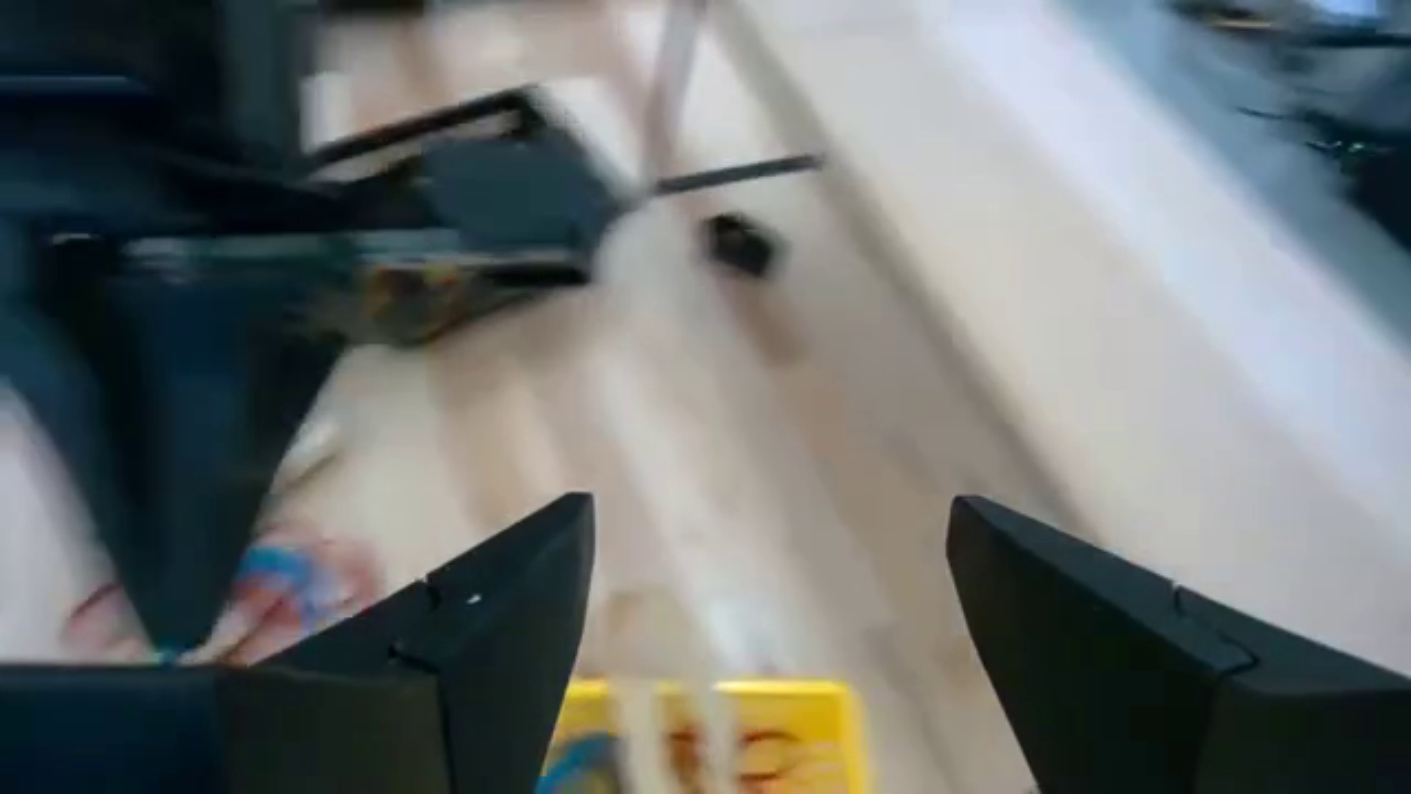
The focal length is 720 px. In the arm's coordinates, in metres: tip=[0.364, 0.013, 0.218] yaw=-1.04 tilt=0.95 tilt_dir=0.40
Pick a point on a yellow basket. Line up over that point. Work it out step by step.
Yellow basket: pixel (796, 715)
Where the gripper would land: (652, 717)
Error right in the image ≈ 0.059 m
Error up in the image ≈ 0.005 m
Image right, in the arm's axes = (cos(yaw), sin(yaw)) = (cos(-1.04), sin(-1.04)) = (0.506, -0.862)
Image up, in the arm's axes = (-sin(yaw), cos(yaw)) = (0.862, 0.506)
Move = error right · image right + error up · image up = 0.059 · (0.506, -0.862) + 0.005 · (0.862, 0.506) = (0.034, -0.048) m
New position = tip + move = (0.364, 0.013) + (0.034, -0.048) = (0.398, -0.035) m
Length of the move = √(0.034² + (-0.048)²) = 0.059 m
Lined up already (within 0.02 m)? 0.059 ≥ 0.02, so no
